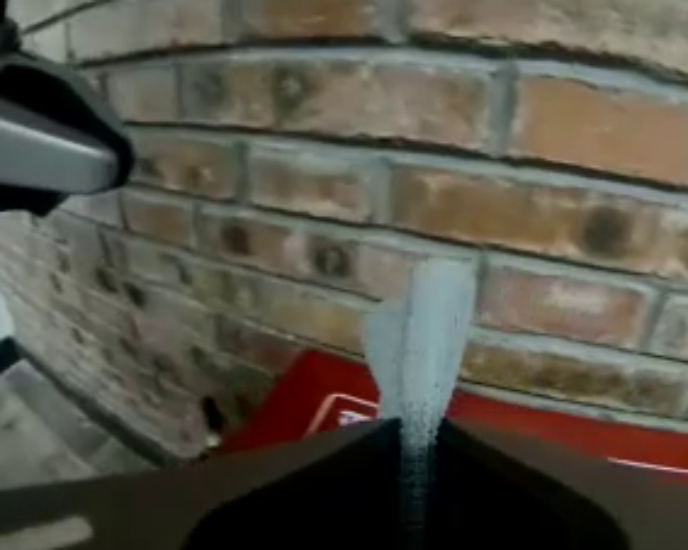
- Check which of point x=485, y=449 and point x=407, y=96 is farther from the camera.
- Point x=407, y=96
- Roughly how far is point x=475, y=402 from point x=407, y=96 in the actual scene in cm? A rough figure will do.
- 21 cm
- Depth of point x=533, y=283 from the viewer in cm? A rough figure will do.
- 22 cm
